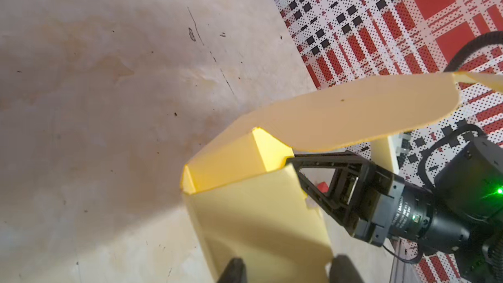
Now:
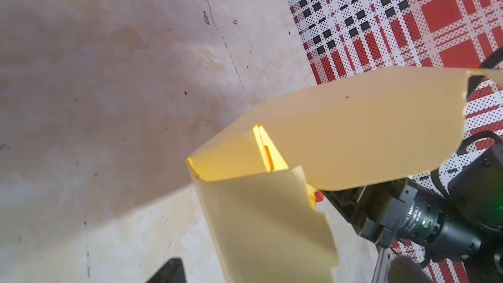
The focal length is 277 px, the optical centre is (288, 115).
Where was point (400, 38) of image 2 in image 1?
[394, 29]
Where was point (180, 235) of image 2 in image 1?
[179, 262]
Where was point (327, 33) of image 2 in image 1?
[320, 33]
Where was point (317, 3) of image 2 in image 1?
[307, 3]
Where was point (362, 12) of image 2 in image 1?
[352, 8]
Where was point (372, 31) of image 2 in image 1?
[365, 25]
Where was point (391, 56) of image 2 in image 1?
[387, 48]
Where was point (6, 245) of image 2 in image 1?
out of view
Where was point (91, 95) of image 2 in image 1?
[76, 130]
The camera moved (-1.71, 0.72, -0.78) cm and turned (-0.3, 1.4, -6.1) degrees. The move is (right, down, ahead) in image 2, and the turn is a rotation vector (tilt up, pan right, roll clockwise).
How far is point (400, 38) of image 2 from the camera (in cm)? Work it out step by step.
Same point in image 1: (394, 29)
Lens distortion: small
Corrected for the turn = (394, 29) rotated by (0.3, -1.4, 6.1) degrees = (395, 40)
Disparity in x = 395 - 400 = -5 px, too small to triangulate
Depth: about 71.1 cm
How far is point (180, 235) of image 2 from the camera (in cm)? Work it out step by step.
Same point in image 1: (179, 262)
Lens distortion: small, but non-square pixels can throw off triangulation
Depth: about 26.5 cm
